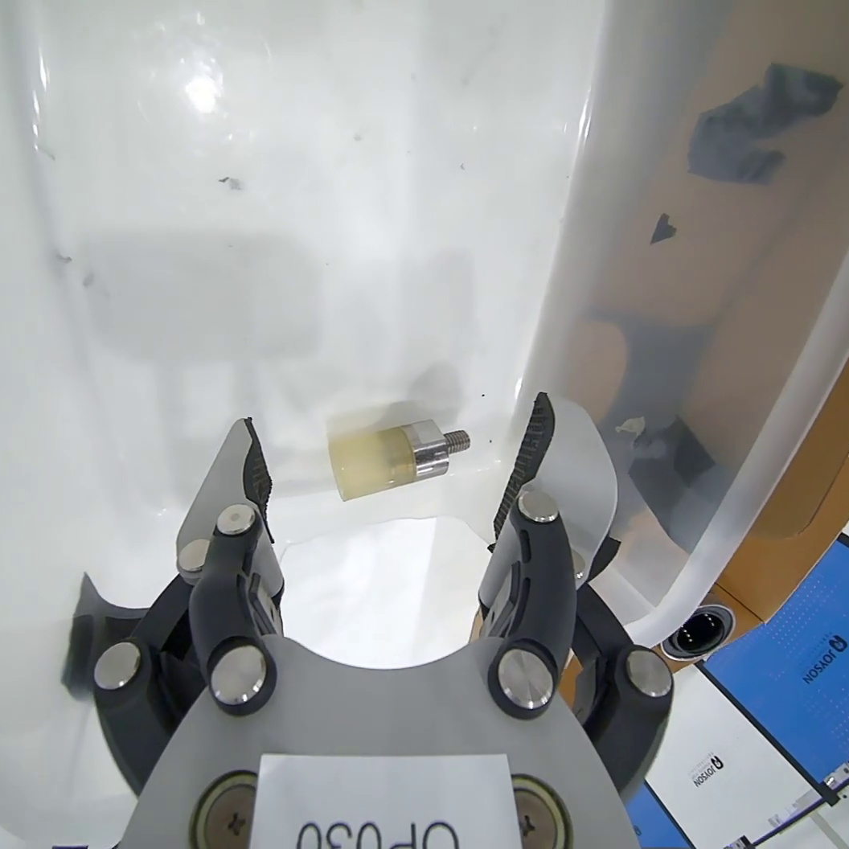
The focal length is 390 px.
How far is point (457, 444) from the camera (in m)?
0.17
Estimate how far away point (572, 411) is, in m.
0.10
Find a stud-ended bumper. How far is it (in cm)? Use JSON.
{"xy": [385, 465], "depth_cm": 15.6}
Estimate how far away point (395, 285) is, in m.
0.14
